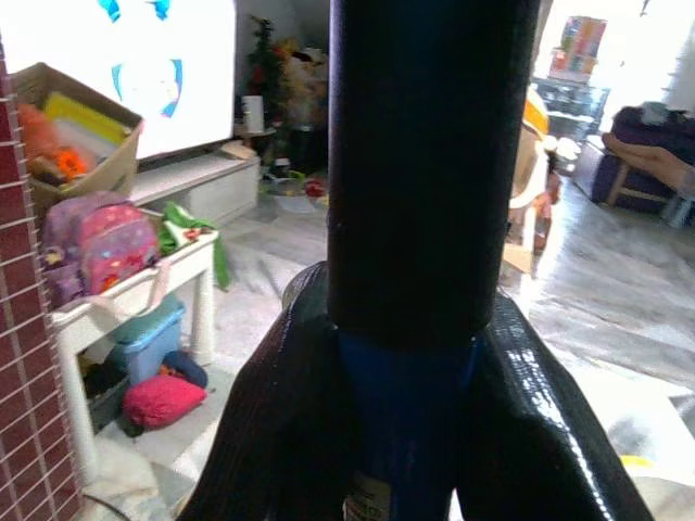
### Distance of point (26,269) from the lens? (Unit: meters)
0.614 m.

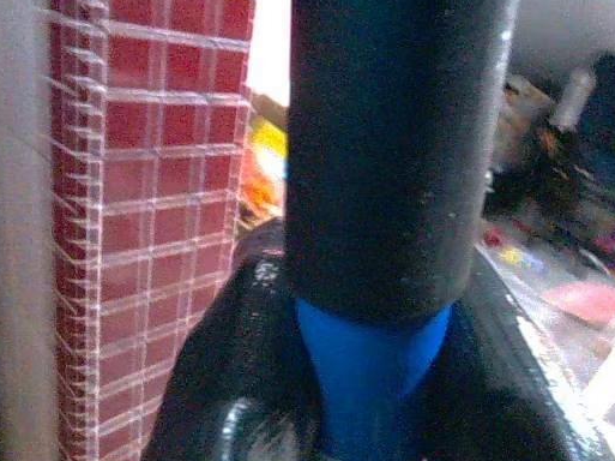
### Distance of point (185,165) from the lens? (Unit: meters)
0.459 m.

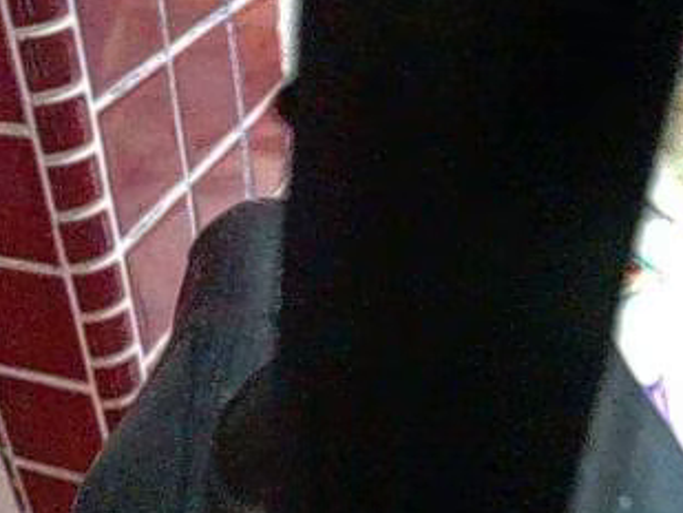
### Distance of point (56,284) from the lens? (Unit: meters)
0.306 m.

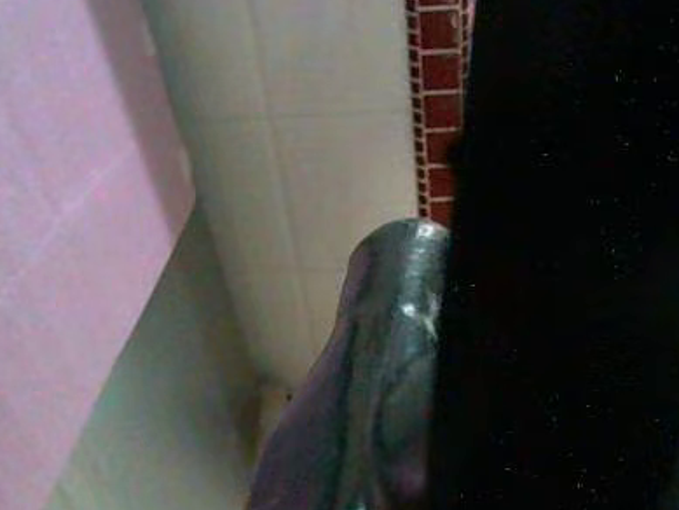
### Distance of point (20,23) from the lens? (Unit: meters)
0.530 m.

